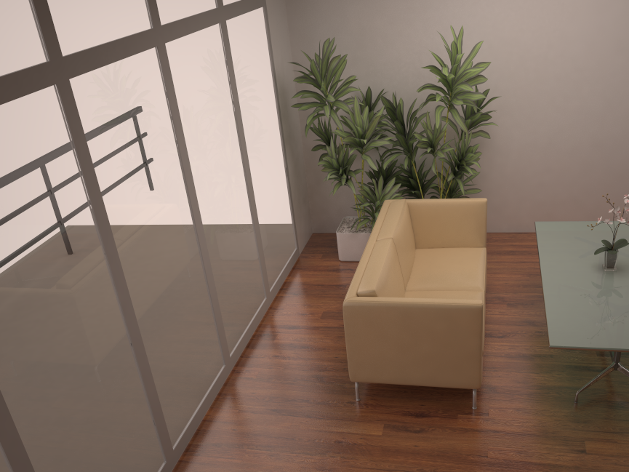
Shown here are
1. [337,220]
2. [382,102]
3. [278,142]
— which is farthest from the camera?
[337,220]

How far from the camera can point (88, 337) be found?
10.2ft

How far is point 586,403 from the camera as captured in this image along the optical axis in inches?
162

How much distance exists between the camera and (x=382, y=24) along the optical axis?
240 inches

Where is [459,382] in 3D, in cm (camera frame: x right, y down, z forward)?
(94, 94, 410)

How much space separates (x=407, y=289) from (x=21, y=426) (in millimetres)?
3050

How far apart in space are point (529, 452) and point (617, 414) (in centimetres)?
67

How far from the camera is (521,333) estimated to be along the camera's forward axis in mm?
4919

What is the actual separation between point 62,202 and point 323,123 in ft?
13.0

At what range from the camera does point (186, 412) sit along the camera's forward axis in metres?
4.12

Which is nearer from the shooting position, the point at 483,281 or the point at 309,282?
the point at 483,281

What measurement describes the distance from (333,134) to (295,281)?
1.58m

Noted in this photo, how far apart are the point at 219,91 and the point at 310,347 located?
6.75ft

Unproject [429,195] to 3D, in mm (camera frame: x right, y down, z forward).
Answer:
(1175, -411, 6651)

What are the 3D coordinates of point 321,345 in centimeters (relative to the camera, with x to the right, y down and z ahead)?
(6, 87, 506)

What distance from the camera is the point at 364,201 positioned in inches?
246

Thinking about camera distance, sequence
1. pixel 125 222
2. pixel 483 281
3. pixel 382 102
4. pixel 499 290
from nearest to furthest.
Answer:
1. pixel 125 222
2. pixel 483 281
3. pixel 499 290
4. pixel 382 102

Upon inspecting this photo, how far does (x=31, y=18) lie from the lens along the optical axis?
9.18 ft

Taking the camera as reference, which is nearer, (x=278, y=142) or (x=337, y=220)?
(x=278, y=142)

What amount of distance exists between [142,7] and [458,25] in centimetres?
324

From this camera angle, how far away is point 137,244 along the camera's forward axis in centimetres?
358

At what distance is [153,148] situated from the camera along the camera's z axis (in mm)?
3777

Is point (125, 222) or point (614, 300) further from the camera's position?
point (614, 300)
